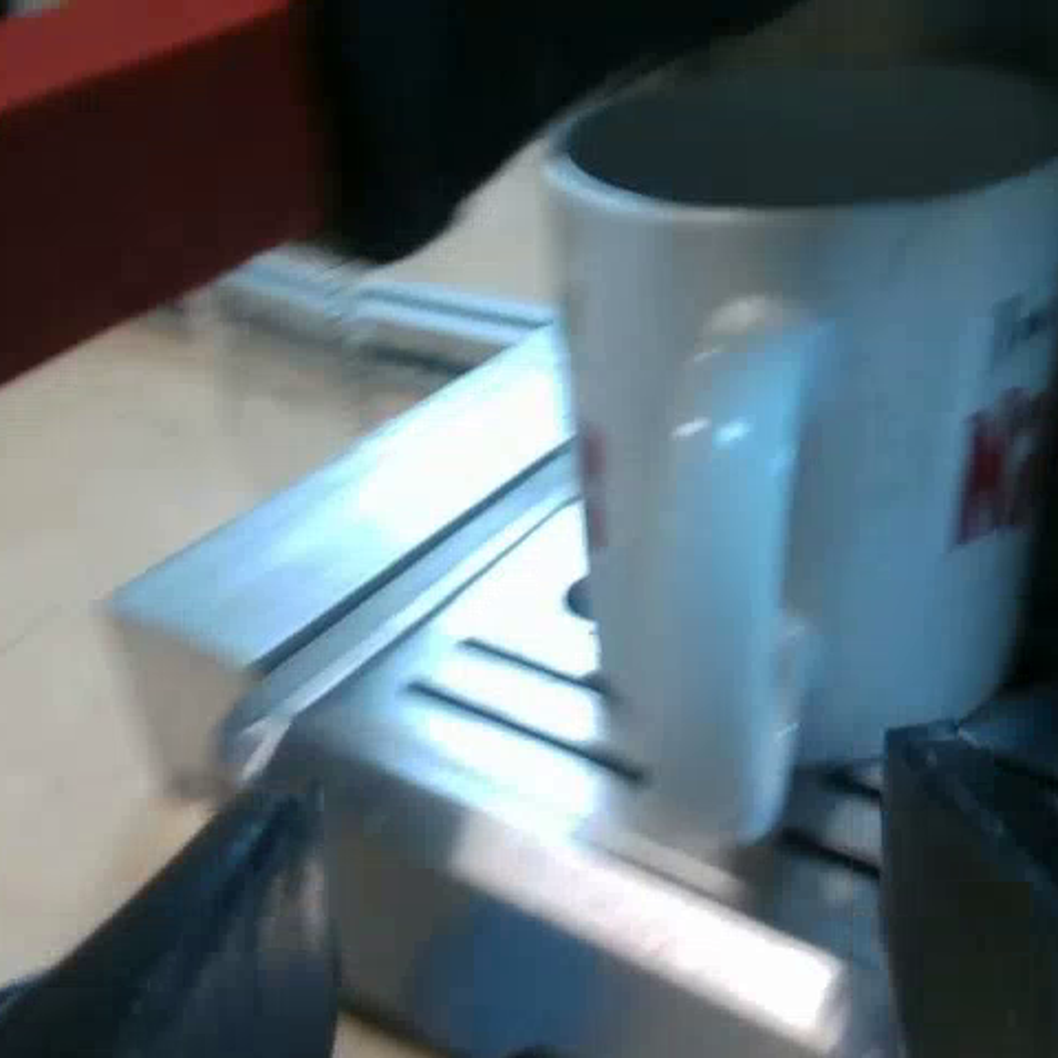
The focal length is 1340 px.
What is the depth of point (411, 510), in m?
0.32
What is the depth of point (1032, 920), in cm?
9.4
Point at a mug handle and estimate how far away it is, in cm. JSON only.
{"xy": [730, 662], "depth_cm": 16.0}
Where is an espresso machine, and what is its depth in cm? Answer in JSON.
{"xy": [378, 640], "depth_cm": 26.9}
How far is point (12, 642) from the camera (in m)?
0.38
